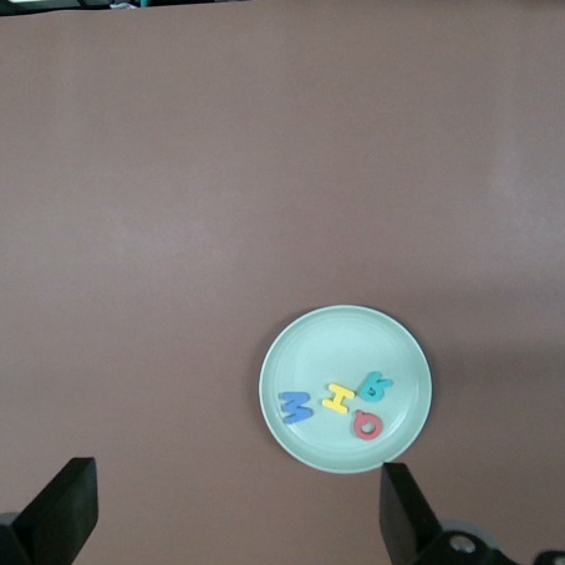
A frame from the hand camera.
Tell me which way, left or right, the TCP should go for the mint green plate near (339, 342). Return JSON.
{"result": "right"}
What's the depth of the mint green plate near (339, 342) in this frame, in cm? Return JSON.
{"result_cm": 57.8}
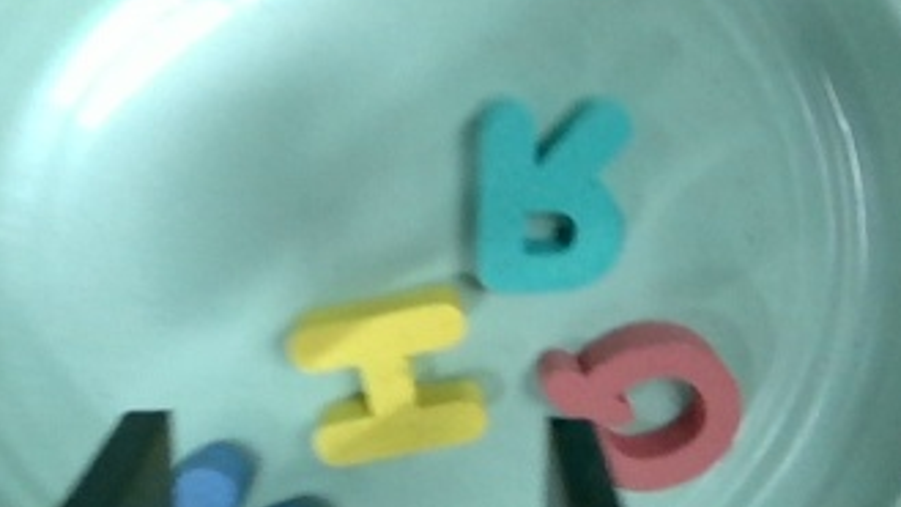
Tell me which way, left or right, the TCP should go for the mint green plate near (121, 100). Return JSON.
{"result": "left"}
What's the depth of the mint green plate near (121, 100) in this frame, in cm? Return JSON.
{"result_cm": 18.3}
